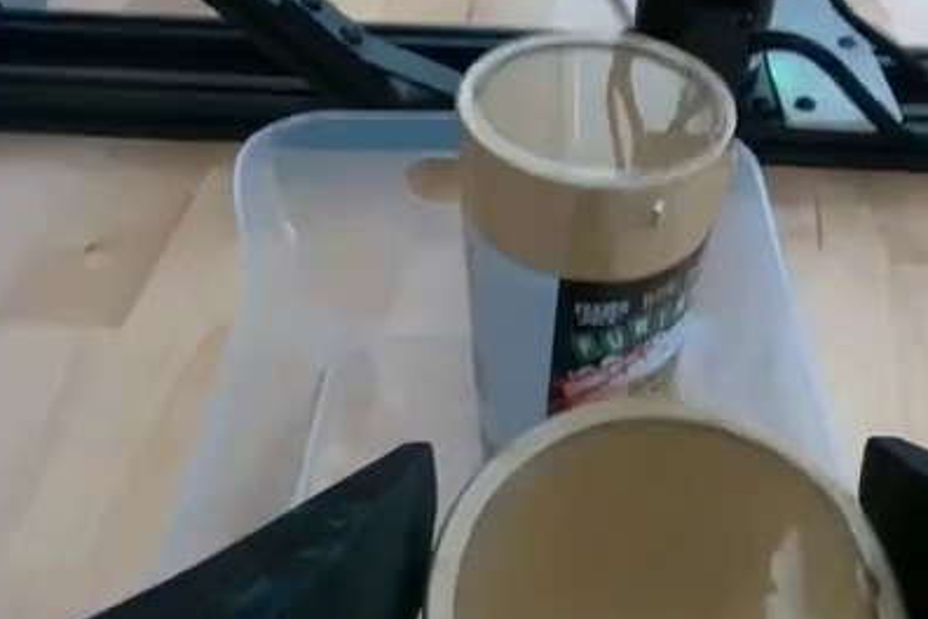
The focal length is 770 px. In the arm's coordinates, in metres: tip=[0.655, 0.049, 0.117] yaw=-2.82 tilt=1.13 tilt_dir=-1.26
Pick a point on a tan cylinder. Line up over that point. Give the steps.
Tan cylinder: at (549, 226)
Going straight down, the gripper lands at: (645, 484)
Gap right in the picture ≈ -0.015 m
Gap up in the picture ≈ 0.068 m
Picture right, in the arm's axes = (cos(yaw), sin(yaw)) = (cos(-2.82), sin(-2.82)) = (-0.949, -0.316)
Picture up, in the arm's axes = (-sin(yaw), cos(yaw)) = (0.316, -0.949)
Move = gap right * picture right + gap up * picture up = -0.015 * (-0.949, -0.316) + 0.068 * (0.316, -0.949) = (0.036, -0.060) m
Target = tip + move = (0.655, 0.049) + (0.036, -0.060) = (0.691, -0.011) m
Length of the move = sqrt(0.036^2 + (-0.060)^2) = 0.070 m
Lined up before the move (within 0.02 m)? 0.070 >= 0.02, so no
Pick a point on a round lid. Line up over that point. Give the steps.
Round lid: at (601, 109)
Going straight down, the gripper lands at: (645, 484)
Gap right in the picture ≈ -0.004 m
Gap up in the picture ≈ 0.101 m
Picture right, in the arm's axes = (cos(yaw), sin(yaw)) = (cos(-2.82), sin(-2.82)) = (-0.949, -0.316)
Picture up, in the arm's axes = (-sin(yaw), cos(yaw)) = (0.316, -0.949)
Move = gap right * picture right + gap up * picture up = -0.004 * (-0.949, -0.316) + 0.101 * (0.316, -0.949) = (0.036, -0.095) m
Target = tip + move = (0.655, 0.049) + (0.036, -0.095) = (0.691, -0.046) m
Length of the move = sqrt(0.036^2 + (-0.095)^2) = 0.102 m
Lined up before the move (within 0.02 m)? 0.102 >= 0.02, so no
